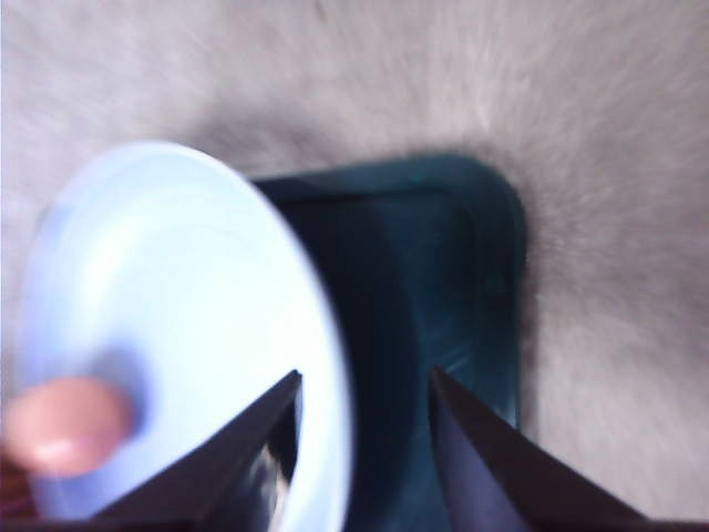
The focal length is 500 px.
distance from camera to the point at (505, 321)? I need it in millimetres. about 146 mm
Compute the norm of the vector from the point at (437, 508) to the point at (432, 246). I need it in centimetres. about 8.3 cm
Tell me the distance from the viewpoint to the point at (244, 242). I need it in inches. about 7.6 in
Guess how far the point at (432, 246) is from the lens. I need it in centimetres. about 16.0 cm
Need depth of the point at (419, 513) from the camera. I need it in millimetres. about 164 mm
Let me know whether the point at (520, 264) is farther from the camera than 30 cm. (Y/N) N
